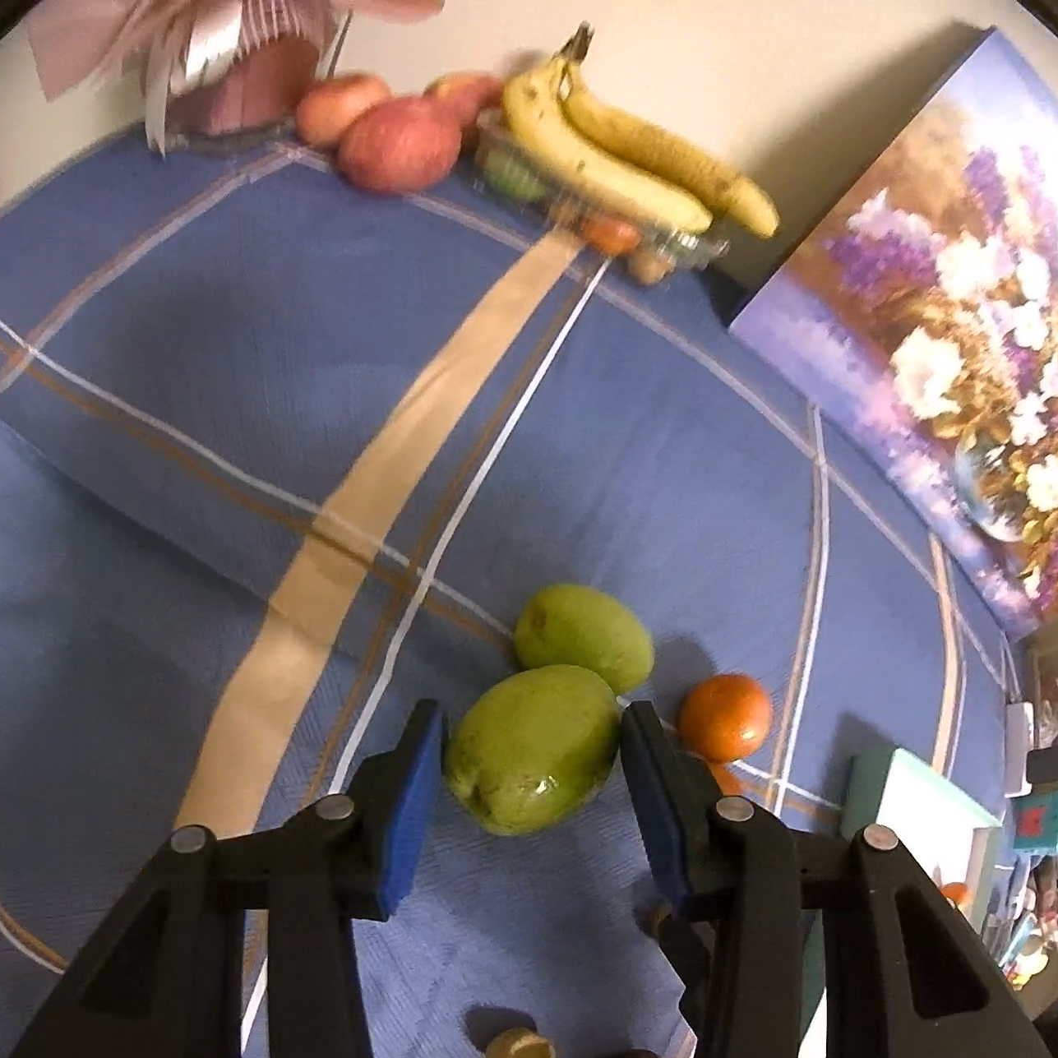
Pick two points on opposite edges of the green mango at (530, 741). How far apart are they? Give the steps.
True size ≈ 3.3 cm
Edges: (483, 694), (587, 798)
Apparent size = sqrt((587 - 483)^2 + (798 - 694)^2) = 147 px
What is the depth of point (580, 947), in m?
0.154
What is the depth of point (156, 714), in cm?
12.7
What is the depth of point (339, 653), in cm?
15.8
